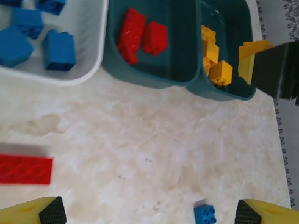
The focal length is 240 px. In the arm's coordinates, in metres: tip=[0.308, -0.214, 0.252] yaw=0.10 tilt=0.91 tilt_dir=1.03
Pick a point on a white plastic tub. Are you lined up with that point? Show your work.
White plastic tub: pixel (88, 35)
Spot straight below the gripper: (26, 188)
Gap right in the image: about 0.046 m
Gap up in the image: about 0.196 m
Image right, in the arm's axes = (cos(yaw), sin(yaw)) = (cos(0.10), sin(0.10)) = (0.995, 0.100)
Image up, in the arm's axes = (-sin(yaw), cos(yaw)) = (-0.100, 0.995)
Move = gap right * image right + gap up * image up = 0.046 * (0.995, 0.100) + 0.196 * (-0.100, 0.995) = (0.026, 0.200) m
New position = tip + move = (0.308, -0.214) + (0.026, 0.200) = (0.334, -0.014) m
Length of the move = sqrt(0.026^2 + 0.200^2) = 0.202 m
Lined up (within 0.02 m)? 0.202 >= 0.02, so no
